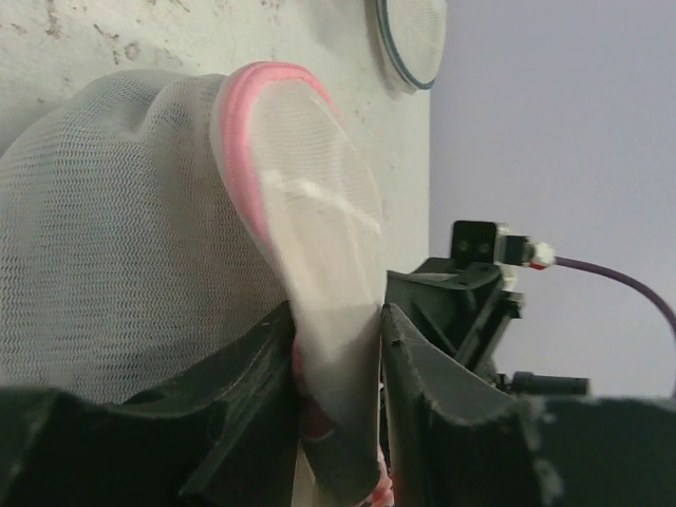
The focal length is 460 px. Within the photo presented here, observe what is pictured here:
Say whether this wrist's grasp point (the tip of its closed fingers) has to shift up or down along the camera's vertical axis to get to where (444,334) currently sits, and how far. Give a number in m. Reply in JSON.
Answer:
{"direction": "down", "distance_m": 0.030}

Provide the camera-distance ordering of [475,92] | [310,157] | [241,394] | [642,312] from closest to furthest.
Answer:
[241,394]
[310,157]
[642,312]
[475,92]

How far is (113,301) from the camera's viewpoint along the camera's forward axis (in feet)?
0.442

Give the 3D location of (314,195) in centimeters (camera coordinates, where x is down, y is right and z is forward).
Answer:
(-1.6, -0.7, 13.0)

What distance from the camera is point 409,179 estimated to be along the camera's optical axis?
2.224ft

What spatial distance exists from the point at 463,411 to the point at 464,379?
0.018 m

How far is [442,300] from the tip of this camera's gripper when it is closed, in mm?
142

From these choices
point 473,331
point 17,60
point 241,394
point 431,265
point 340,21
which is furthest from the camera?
point 340,21

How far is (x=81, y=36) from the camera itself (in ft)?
0.642

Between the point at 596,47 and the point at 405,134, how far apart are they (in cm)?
38.8

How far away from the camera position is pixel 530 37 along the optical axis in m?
0.784

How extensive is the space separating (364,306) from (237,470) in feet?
0.226

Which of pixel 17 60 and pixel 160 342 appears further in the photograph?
pixel 17 60

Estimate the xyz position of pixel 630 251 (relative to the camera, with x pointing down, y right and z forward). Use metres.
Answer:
(-0.003, 0.473, 0.716)

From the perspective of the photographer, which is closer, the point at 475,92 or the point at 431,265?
the point at 431,265

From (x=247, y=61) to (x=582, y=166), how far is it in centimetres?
64.5

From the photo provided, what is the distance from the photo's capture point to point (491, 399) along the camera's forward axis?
72 mm

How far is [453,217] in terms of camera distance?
830 millimetres

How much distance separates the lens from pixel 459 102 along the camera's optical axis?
0.831 m

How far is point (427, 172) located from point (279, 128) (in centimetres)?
68.8

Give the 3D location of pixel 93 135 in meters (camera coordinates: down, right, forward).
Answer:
(-0.036, -0.075, 0.143)

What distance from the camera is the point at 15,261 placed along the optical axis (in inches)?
5.34

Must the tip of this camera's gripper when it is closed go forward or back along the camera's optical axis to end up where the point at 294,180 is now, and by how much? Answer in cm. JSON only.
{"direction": "back", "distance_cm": 2.5}

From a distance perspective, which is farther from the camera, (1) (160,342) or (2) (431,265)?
(2) (431,265)

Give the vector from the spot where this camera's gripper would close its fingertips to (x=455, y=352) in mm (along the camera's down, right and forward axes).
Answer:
(41, 70, 123)

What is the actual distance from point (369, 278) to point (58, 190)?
97 mm

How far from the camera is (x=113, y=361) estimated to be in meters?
0.132
